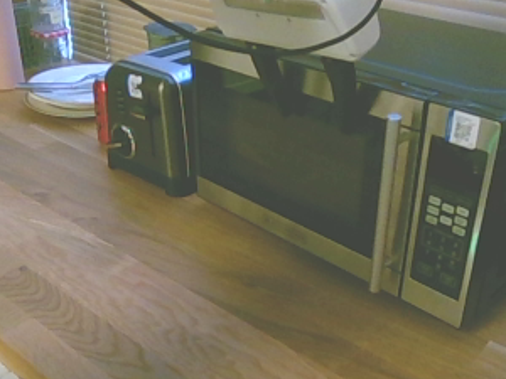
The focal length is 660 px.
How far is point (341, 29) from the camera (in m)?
0.578
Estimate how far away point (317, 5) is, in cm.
58.8
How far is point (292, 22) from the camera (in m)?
0.625
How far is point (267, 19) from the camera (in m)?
0.652
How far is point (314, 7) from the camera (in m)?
0.592
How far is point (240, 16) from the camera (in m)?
0.682
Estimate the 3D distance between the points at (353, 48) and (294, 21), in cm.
7.2
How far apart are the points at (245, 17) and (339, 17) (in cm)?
14.3
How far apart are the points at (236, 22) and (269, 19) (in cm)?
5.6
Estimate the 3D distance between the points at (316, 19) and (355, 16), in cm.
4.3
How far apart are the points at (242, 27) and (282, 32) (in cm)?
6.4
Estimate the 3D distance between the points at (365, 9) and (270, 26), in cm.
11.4
